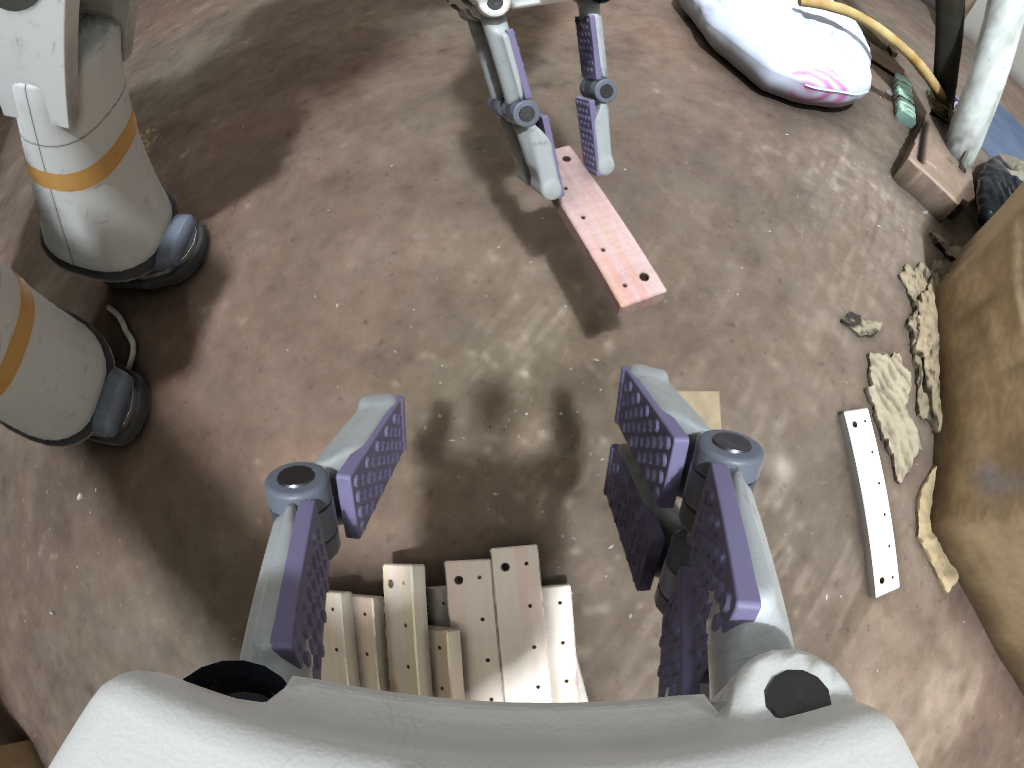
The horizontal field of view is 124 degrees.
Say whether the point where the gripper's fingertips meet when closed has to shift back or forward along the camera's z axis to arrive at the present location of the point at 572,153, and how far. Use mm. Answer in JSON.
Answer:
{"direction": "forward", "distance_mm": 141}

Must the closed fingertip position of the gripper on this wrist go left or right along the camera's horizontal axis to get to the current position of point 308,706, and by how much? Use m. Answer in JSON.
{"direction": "left", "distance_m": 0.018}

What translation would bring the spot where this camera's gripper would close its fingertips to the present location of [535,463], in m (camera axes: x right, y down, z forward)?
(0.017, 0.035, 0.187)

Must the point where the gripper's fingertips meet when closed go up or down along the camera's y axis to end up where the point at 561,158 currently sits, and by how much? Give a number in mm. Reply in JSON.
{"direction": "up", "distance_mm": 159}

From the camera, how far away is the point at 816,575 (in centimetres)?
27.6

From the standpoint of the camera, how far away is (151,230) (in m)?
0.334

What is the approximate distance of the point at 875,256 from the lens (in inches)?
14.52

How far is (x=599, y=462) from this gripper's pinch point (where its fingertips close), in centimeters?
19.8

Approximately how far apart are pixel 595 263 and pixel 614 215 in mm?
36

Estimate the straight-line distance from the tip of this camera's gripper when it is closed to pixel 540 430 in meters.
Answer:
0.196

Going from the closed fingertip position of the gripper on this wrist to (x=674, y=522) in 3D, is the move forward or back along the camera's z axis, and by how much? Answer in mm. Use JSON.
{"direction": "back", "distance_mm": 23}

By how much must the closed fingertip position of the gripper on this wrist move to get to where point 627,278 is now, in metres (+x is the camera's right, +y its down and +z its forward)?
(0.062, -0.074, 0.108)

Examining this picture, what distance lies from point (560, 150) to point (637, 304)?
0.384 feet

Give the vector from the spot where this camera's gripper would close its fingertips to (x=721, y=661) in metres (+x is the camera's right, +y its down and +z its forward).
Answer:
(0.027, 0.015, -0.082)

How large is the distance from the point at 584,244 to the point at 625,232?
25 millimetres

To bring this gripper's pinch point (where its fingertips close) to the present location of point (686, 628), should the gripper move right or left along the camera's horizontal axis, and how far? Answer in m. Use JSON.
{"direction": "right", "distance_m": 0.033}

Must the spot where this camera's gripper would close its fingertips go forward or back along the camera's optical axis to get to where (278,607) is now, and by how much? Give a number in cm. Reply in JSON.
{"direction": "back", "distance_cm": 6.9}

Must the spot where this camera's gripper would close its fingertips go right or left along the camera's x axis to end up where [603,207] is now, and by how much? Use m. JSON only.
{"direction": "right", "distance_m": 0.054}

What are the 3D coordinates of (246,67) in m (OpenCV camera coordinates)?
(-0.408, -0.486, 0.529)

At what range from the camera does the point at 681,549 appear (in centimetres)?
9.6
